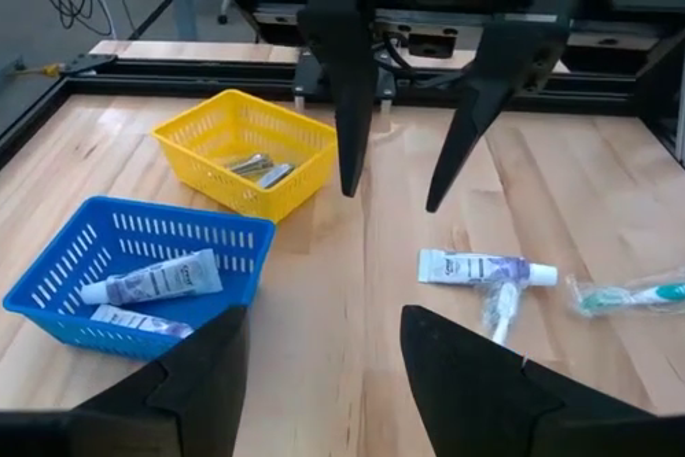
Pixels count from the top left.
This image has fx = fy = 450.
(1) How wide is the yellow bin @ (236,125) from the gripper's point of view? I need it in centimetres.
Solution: Around 16.0 cm, I'd say.
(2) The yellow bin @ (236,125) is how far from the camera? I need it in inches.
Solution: It's about 19.0 in away.
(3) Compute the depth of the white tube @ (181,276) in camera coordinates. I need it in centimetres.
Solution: Somewhere near 33.4 cm.
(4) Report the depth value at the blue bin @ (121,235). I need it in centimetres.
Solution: 36.3 cm or so.
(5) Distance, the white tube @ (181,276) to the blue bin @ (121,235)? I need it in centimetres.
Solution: My estimate is 7.1 cm.
